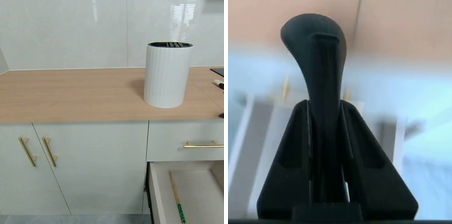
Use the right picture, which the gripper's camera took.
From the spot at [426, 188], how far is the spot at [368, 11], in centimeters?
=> Around 81.3 cm.
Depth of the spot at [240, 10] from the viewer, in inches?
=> Around 7.2 in.
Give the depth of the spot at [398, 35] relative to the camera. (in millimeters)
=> Around 181 mm.
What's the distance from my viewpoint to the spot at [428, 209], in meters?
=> Around 0.824 m.
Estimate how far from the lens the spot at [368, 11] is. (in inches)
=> Around 7.3 in.
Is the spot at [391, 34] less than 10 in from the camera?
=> Yes.
